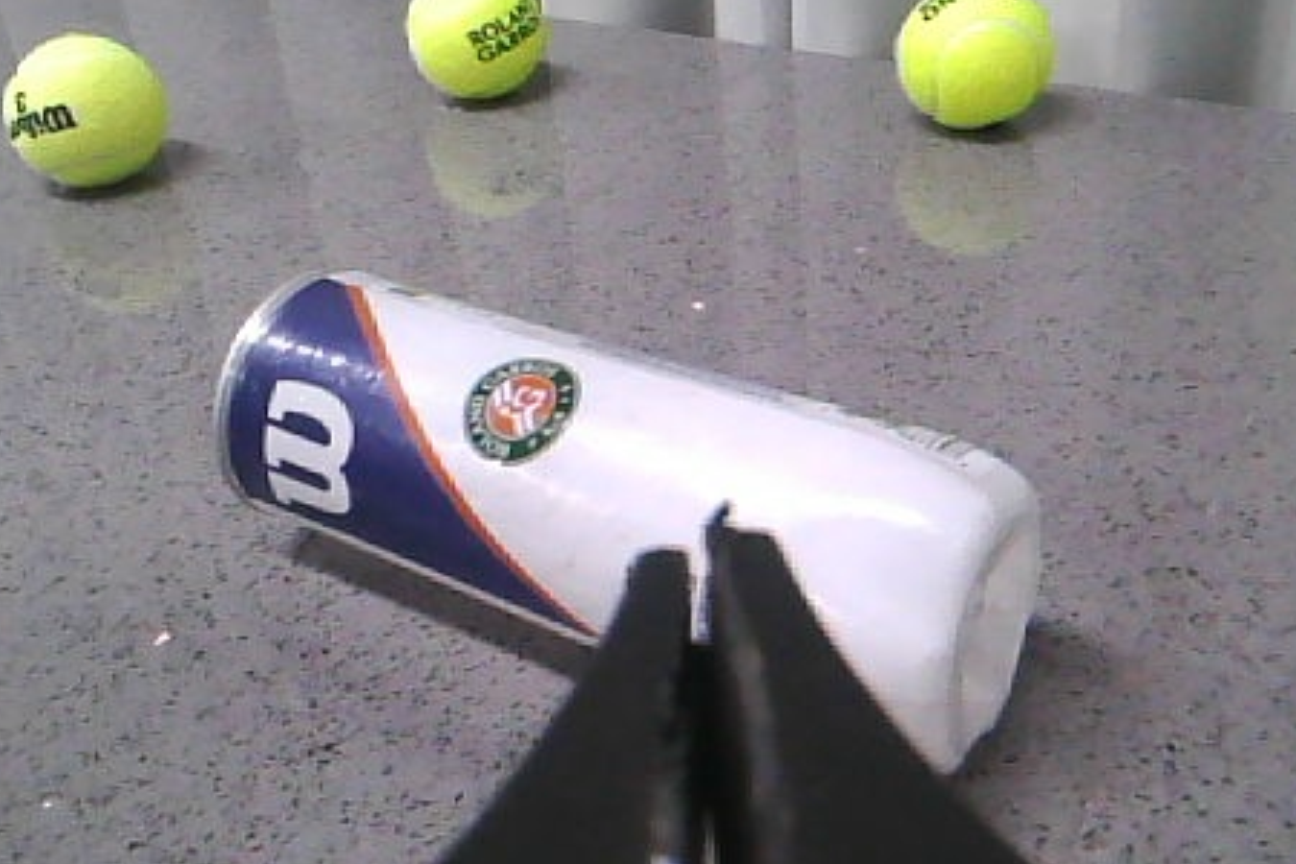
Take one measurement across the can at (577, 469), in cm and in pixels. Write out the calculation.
Actual size: about 21.0 cm
Edge pixels: (231, 346), (1023, 629)
Size in the image = sqrt((1023 - 231)^2 + (629 - 346)^2) = 841 px
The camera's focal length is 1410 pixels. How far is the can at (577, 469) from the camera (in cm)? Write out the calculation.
Depth = focal length * actual size / size in the image = 1410 * 21.0 / 841 = 35.2 cm
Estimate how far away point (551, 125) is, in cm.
68.1
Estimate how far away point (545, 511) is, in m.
0.32
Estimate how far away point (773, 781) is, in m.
0.08
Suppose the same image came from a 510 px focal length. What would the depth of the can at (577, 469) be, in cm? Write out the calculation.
Depth = focal length * actual size / size in the image = 510 * 21.0 / 841 = 12.7 cm
